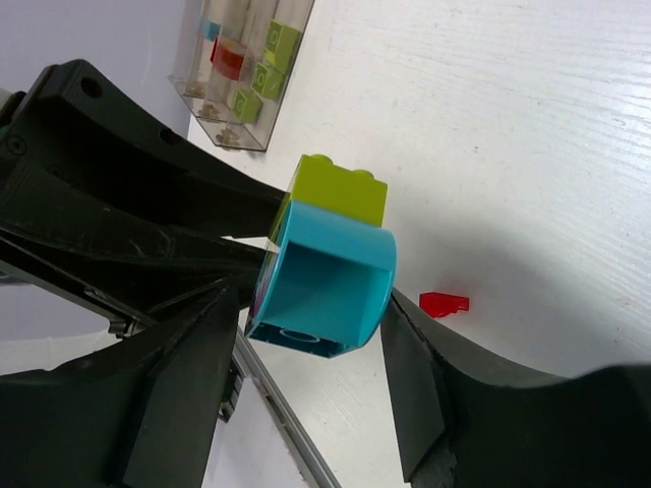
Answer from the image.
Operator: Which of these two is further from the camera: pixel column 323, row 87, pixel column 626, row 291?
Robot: Pixel column 323, row 87 is farther.
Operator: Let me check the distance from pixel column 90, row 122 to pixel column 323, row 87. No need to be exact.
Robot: Just about 298 mm.
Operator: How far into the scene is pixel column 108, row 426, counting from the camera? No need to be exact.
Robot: About 62 mm from the camera.
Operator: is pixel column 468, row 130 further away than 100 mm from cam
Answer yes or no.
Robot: Yes.
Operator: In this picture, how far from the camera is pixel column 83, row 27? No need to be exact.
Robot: 609 mm from the camera.
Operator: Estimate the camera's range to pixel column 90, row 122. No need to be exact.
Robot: The depth is 148 mm.
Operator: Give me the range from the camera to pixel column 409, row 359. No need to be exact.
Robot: I'd estimate 100 mm.
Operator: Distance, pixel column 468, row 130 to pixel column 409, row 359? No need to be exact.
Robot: roughly 223 mm
